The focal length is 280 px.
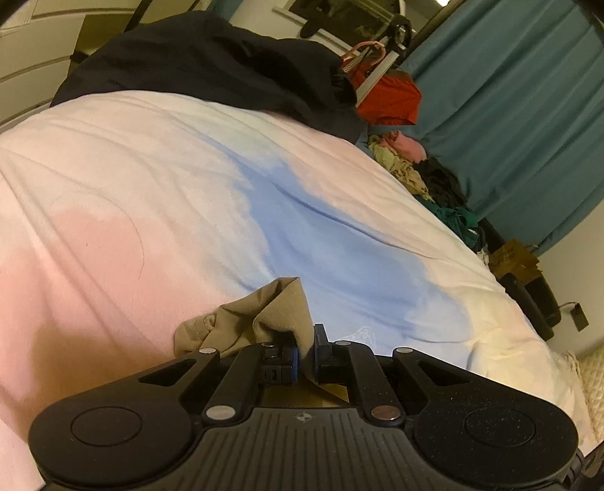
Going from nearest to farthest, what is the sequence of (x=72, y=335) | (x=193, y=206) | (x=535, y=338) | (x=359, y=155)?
(x=72, y=335) → (x=193, y=206) → (x=359, y=155) → (x=535, y=338)

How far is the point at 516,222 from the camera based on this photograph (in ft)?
4.850

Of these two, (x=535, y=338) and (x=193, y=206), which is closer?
(x=193, y=206)

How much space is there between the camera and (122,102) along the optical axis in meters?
0.216

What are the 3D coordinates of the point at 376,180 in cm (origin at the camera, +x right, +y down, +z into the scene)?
(13.3, -15.1, 48.8)

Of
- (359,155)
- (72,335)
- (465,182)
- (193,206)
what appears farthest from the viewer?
(465,182)

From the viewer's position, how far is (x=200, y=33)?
25.6cm

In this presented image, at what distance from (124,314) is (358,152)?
498mm

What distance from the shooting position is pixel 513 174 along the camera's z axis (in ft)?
4.218

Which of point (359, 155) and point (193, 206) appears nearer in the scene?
point (193, 206)

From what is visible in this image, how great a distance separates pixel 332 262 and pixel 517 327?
63.4cm

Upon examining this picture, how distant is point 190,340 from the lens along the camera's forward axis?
0.465ft

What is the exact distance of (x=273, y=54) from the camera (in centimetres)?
31.3

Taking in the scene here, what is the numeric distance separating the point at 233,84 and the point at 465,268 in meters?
0.522

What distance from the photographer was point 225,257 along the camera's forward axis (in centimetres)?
19.4

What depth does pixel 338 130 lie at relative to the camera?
18.30 inches

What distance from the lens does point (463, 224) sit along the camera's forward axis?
112.4cm

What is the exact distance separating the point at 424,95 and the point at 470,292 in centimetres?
116.4

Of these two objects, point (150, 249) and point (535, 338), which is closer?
point (150, 249)

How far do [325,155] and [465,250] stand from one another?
408 mm

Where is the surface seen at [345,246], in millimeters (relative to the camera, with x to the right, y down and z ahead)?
(44, -17, 295)

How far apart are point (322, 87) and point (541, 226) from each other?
6.472ft

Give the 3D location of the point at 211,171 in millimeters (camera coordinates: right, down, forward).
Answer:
(-84, -82, 234)
